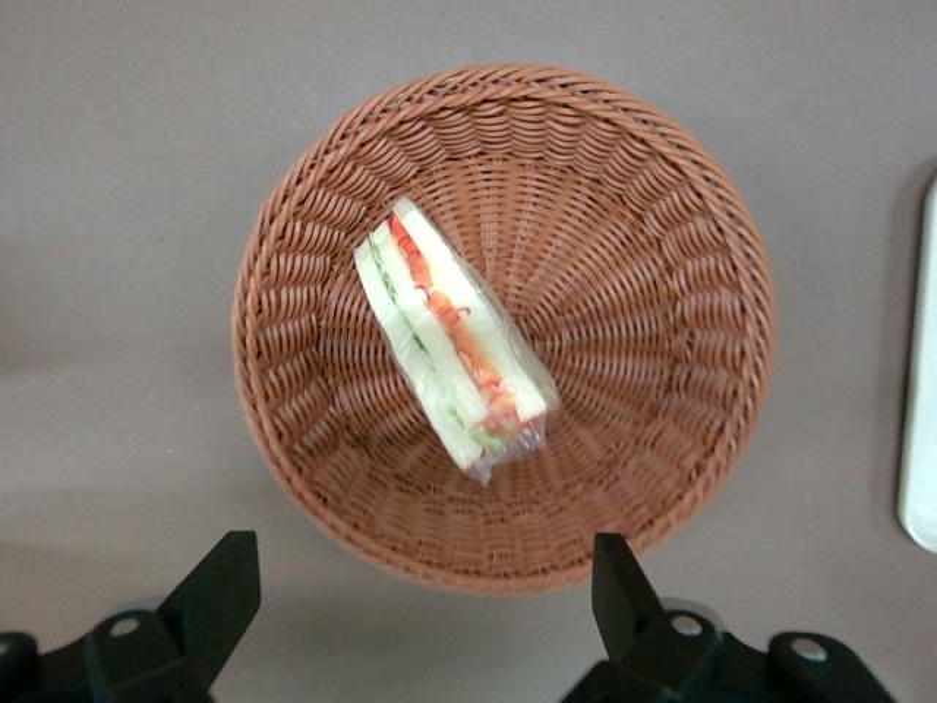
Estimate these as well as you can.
From what you can see, is the basket at pixel (x=659, y=293) narrow enough to fit between fingers opened to 0.6 m? yes
In the wrist camera image, does the sandwich need to be moved right or left to be at the basket at pixel (x=659, y=293)? right
